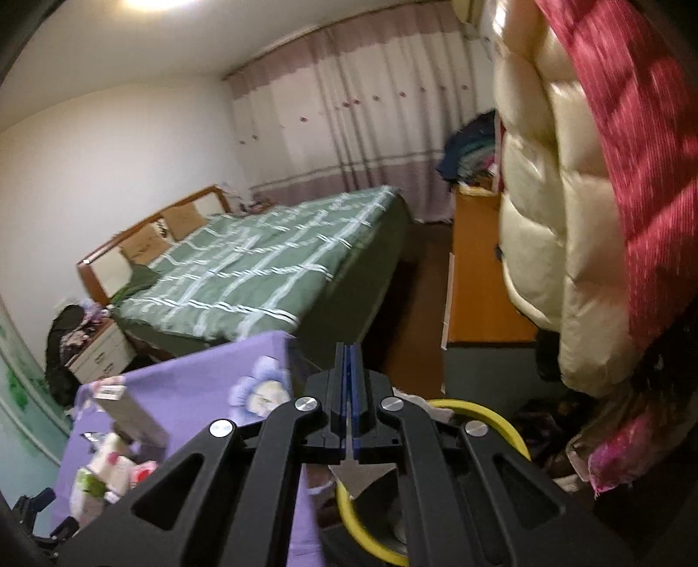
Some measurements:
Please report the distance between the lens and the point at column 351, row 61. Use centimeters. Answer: Maybe 210.7 centimeters.
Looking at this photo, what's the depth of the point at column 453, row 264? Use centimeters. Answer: I'd say 87.6 centimeters.
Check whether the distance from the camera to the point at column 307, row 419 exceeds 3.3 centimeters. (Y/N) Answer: Y
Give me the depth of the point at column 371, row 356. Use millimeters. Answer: It's 1418 millimeters away.
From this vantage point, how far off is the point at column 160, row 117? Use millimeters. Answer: That's 1984 millimeters.
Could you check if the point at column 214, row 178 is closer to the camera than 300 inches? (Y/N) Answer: Y
